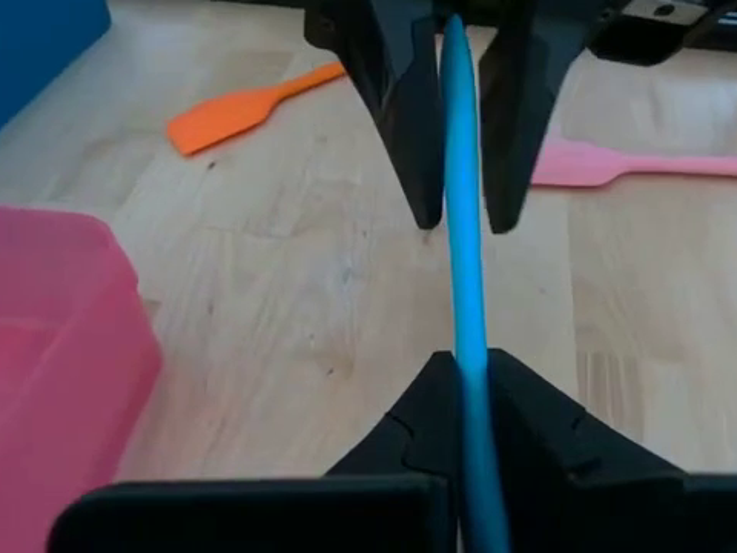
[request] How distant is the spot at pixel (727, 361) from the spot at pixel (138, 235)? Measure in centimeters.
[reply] 28.5
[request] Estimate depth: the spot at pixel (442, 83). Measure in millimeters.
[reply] 124
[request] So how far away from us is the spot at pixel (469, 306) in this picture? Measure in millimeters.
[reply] 100
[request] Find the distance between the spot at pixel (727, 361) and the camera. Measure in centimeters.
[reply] 20.1
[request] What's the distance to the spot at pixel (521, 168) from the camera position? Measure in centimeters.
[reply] 12.5
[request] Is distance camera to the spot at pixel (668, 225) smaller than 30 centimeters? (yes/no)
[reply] yes
